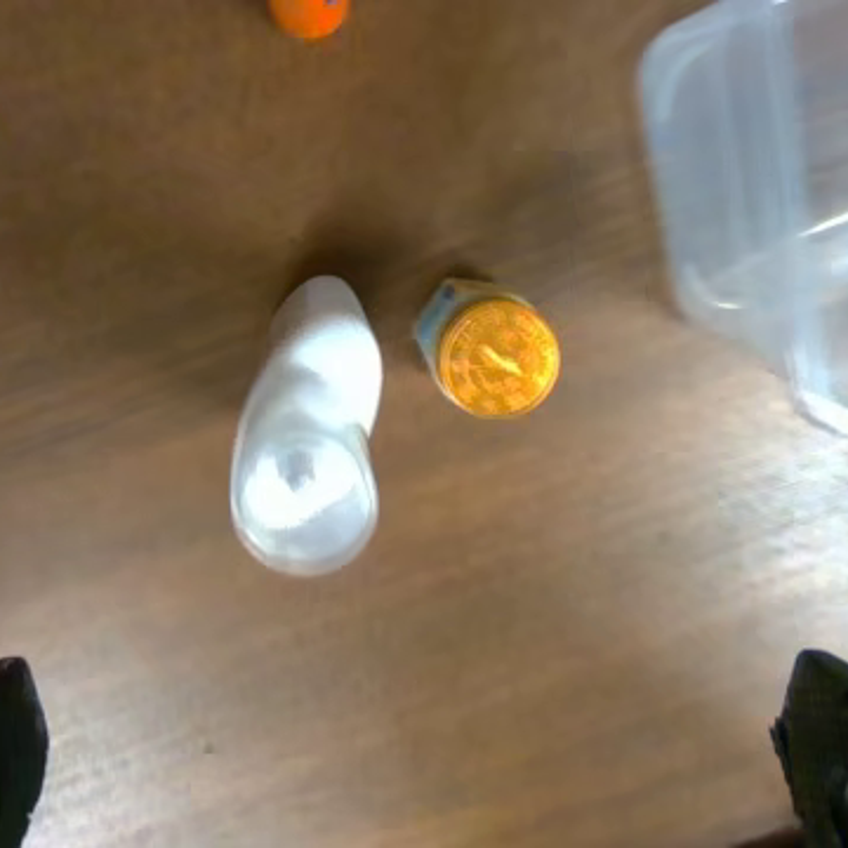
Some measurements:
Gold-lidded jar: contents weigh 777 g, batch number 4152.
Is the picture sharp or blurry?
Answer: The picture is rather soft and blurry, with bright glare on the shiny parts.
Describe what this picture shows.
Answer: Seen from above, a shiny white bottle-like object and a small jar with a gold lid stand on a brown surface, with a clear plastic container at the right, part of something orange at the top, and dark gripper tips in the lower corners.
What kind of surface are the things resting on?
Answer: A brown, wood-look surface
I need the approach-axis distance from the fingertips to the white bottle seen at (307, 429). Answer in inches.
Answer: 3.0 inches
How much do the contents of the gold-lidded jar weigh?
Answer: The contents of the gold-lidded jar weigh 777 g.
